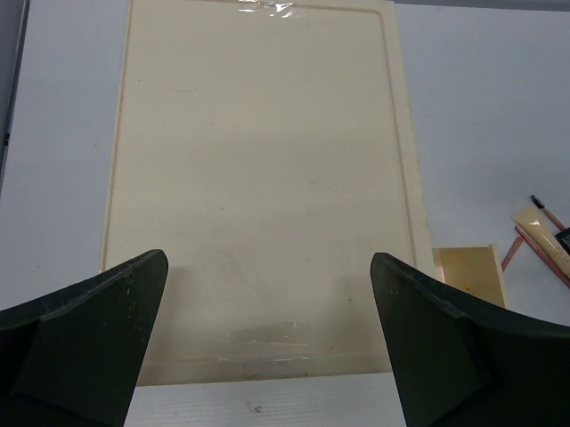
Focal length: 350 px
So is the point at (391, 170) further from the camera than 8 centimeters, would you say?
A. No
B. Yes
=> B
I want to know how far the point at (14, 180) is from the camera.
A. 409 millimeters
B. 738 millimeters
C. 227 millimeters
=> A
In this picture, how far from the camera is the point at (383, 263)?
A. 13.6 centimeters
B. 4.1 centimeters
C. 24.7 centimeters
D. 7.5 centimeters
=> A
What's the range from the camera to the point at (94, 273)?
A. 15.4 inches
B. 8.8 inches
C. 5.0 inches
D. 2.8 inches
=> A
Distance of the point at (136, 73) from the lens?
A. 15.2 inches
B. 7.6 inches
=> B
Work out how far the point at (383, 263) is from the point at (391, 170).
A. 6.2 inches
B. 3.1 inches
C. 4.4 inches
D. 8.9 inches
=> B
